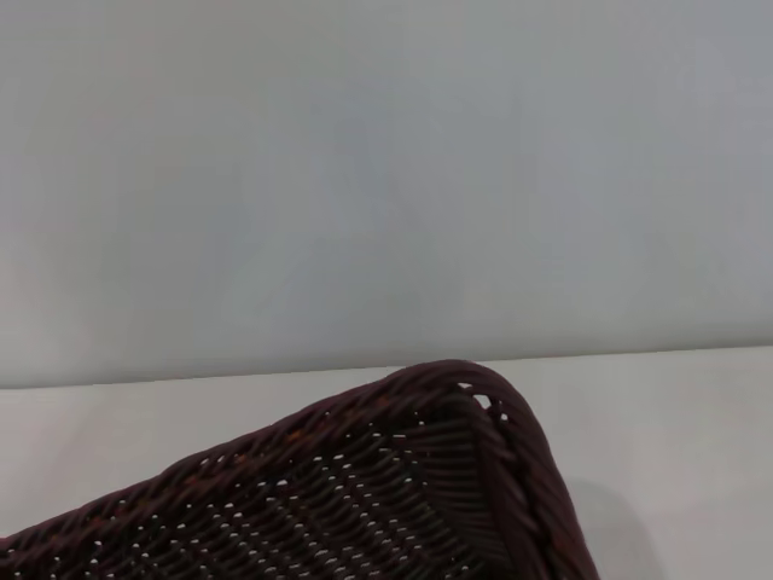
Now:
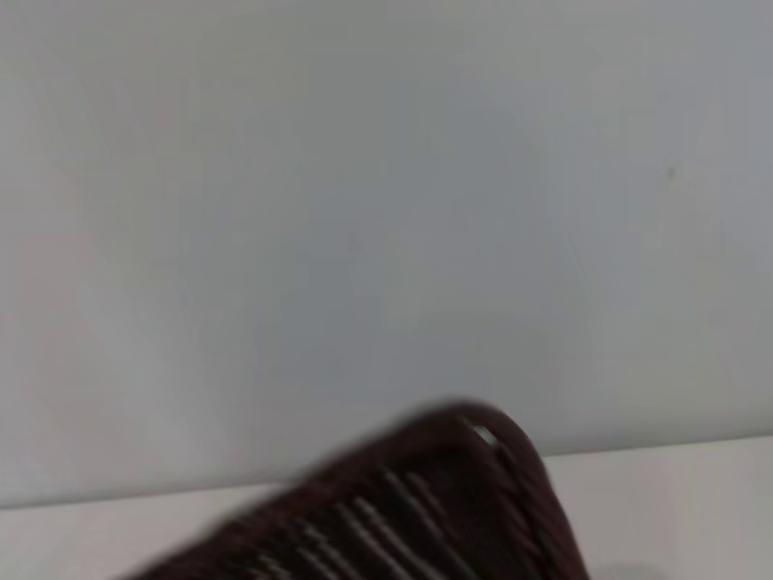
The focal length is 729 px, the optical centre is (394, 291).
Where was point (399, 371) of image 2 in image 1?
[259, 282]
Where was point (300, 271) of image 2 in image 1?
[147, 178]
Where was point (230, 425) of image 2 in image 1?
[85, 330]
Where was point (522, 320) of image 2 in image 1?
[381, 238]
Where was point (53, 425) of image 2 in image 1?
out of view
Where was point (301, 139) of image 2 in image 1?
[137, 37]
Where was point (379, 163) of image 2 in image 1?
[227, 69]
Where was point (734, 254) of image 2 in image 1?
[585, 182]
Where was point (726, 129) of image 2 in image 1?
[582, 58]
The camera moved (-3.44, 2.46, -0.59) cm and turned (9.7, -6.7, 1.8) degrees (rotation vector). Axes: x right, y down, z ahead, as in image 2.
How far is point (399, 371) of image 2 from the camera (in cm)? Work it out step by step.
In image 1: (259, 282)
Lens distortion: small
Without the rotation = (259, 282) rotated by (-9.7, 6.7, -1.8) degrees = (346, 409)
Shift in x = 346 − 399 = -53 px
Pixels from centre = 346 − 394 = -48 px
Depth = (focal length × move right − pixels from centre × move ahead) ÷ shift = (729 × (-3.44) − (-48) × (-0.59)) ÷ (-53) = (-2507.76 − 28.32) ÷ (-53) = -2536.08 ÷ (-53) = 47.9 cm
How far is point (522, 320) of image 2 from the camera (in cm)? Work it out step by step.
In image 1: (381, 238)
Lens distortion: small
Without the rotation = (381, 238) rotated by (-9.7, 6.7, -1.8) degrees = (467, 361)
Shift in x = 467 − 522 = -55 px
Pixels from centre = 467 − 394 = 73 px
Depth = (focal length × move right − pixels from centre × move ahead) ÷ shift = (729 × (-3.44) − 73 × (-0.59)) ÷ (-55) = (-2507.76 − (-43.07)) ÷ (-55) = -2464.69 ÷ (-55) = 44.8 cm
